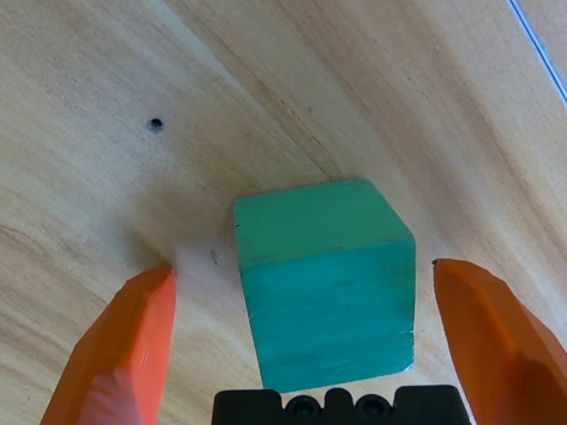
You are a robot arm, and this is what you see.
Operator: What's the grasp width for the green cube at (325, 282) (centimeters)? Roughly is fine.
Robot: 4
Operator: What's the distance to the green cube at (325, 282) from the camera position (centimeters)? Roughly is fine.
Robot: 11
